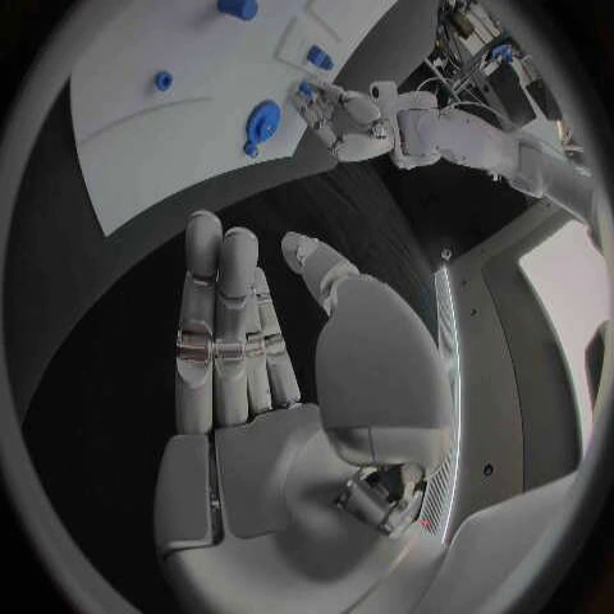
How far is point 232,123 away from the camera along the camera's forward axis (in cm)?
17.3

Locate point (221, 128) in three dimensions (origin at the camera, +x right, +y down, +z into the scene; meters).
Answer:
(-0.107, -0.190, 0.167)

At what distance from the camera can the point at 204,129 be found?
0.148 m

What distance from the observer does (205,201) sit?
0.263 meters

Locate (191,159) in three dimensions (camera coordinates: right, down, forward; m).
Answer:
(-0.146, -0.155, 0.166)

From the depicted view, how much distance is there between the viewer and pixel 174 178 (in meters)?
0.165

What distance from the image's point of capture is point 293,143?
0.327 meters

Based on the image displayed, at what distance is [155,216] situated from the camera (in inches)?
7.26

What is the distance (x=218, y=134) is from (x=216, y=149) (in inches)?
0.81

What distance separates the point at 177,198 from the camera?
0.661 ft

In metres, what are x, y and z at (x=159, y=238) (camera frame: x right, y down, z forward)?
(-0.239, -0.091, 0.220)

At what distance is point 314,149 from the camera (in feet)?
1.423

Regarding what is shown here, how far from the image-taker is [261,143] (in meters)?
0.253
